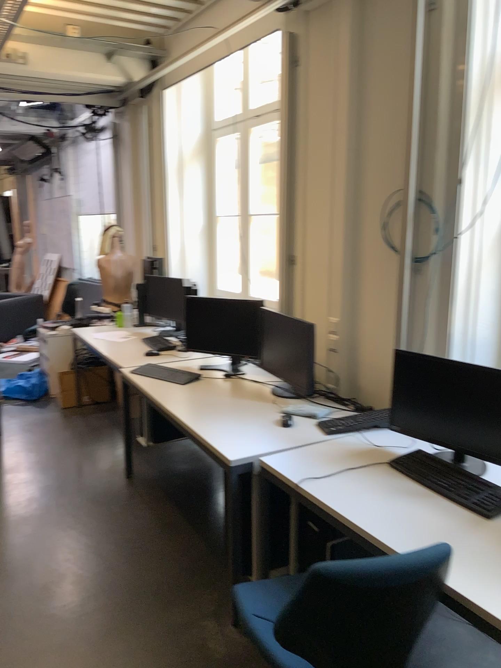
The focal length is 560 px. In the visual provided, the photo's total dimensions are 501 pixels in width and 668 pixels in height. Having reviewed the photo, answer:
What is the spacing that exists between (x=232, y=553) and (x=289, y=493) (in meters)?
0.47

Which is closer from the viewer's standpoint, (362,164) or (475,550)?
(475,550)

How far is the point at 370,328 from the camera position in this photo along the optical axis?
2.86m

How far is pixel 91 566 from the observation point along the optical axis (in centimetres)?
268

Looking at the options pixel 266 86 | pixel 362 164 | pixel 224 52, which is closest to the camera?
pixel 362 164

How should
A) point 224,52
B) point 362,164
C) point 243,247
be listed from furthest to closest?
point 224,52 > point 243,247 > point 362,164

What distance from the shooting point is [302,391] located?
9.37 feet

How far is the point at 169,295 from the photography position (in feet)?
15.1

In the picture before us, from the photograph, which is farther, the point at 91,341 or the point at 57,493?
the point at 91,341

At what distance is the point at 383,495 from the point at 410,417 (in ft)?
1.51

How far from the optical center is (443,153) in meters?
2.42

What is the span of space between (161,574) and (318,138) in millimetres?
2393

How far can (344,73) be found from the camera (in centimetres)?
284

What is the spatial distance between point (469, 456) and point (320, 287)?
139 cm

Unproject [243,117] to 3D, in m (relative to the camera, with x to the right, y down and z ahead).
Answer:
(-0.06, -1.75, 4.64)

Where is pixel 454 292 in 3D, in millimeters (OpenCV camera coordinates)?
(969, -163, 2633)

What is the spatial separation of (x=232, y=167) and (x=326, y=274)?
211 centimetres

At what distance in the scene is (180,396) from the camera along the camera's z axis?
295 centimetres

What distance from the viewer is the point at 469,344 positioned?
2.73 meters

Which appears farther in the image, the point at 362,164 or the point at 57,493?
the point at 57,493

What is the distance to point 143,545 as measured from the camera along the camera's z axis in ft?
9.36

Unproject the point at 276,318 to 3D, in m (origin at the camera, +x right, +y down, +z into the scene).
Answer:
(0.15, -0.05, 3.04)

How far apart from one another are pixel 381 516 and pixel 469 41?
199 cm
